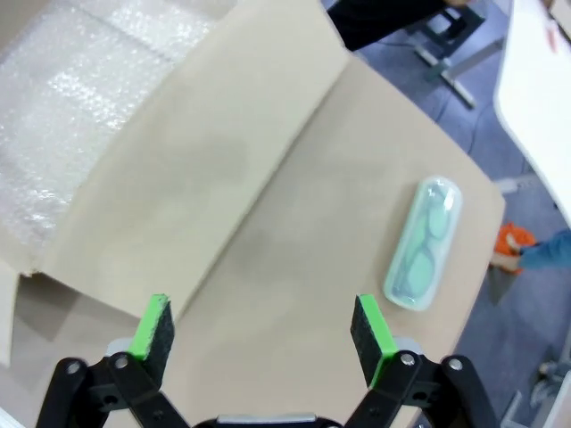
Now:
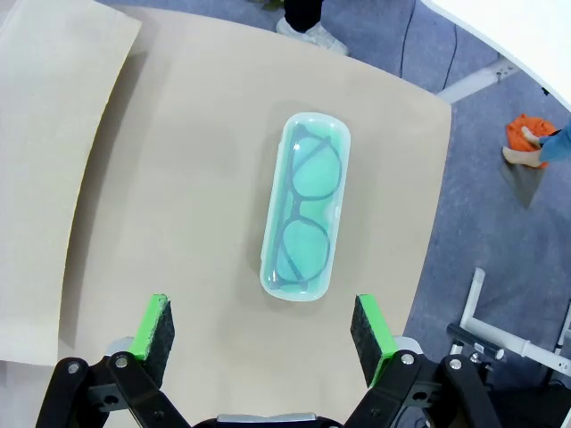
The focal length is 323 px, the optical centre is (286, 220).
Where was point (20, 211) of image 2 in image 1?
[221, 158]
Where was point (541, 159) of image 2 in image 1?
[518, 265]
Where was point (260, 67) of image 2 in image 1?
[408, 130]
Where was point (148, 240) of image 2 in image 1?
[304, 231]
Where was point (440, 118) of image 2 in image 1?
[498, 206]
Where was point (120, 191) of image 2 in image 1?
[291, 182]
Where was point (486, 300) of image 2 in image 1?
hidden
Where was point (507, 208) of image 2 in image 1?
[477, 301]
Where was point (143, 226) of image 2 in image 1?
[303, 218]
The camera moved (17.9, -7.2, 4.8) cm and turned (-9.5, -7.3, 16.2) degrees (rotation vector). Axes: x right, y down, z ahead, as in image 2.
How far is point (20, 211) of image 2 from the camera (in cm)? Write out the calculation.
Match in image 1: (221, 158)
Lens distortion: too large to triangulate
Depth ≈ 20.1 cm
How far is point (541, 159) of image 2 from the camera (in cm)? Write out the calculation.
Match in image 1: (518, 265)
Lens distortion: too large to triangulate
Depth ≈ 115.6 cm
